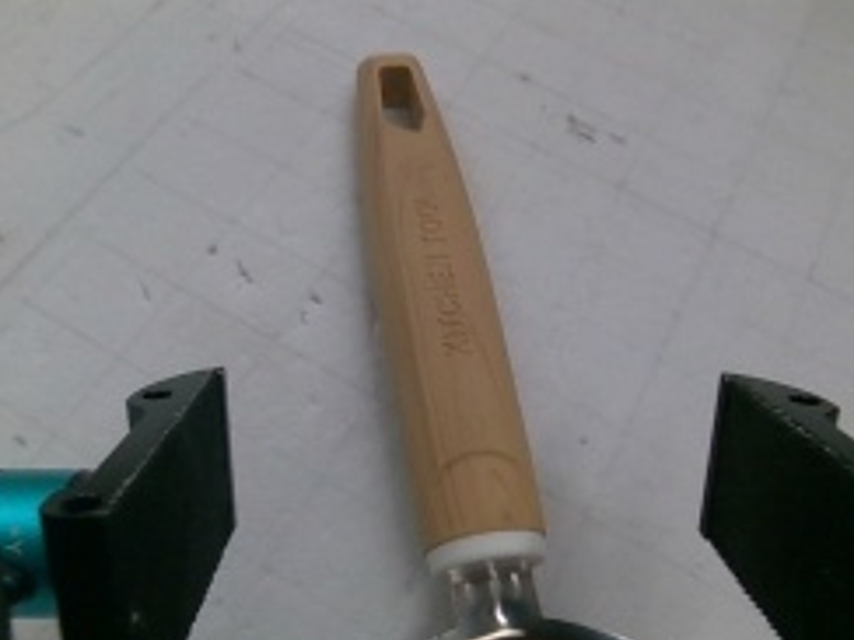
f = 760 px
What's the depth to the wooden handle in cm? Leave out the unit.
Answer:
12.7
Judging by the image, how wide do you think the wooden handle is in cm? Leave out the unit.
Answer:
2.2
